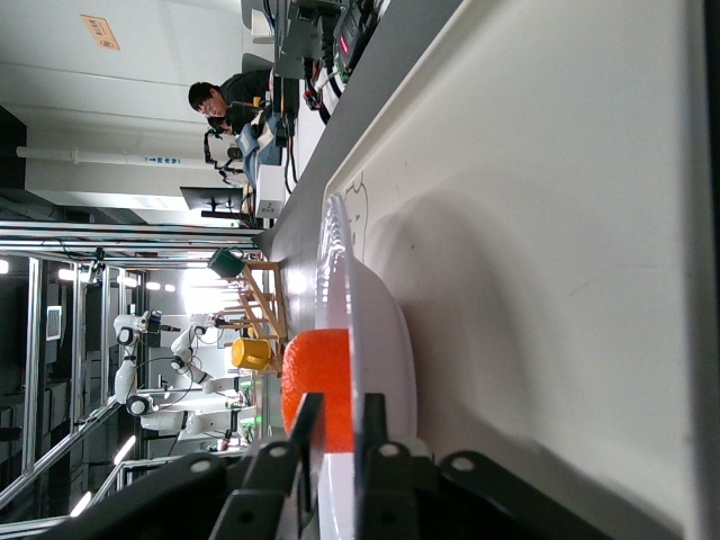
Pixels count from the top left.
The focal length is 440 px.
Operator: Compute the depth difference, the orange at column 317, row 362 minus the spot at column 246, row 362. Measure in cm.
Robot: -75.4 cm
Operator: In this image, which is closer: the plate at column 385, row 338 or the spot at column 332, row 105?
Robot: The plate at column 385, row 338
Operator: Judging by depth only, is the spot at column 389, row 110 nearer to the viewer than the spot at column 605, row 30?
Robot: No
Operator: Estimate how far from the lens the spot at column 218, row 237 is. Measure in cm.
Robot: 147.8 cm
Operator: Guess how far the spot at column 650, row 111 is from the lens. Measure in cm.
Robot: 9.5 cm
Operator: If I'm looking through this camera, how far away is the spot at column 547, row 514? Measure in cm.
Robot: 9.1 cm
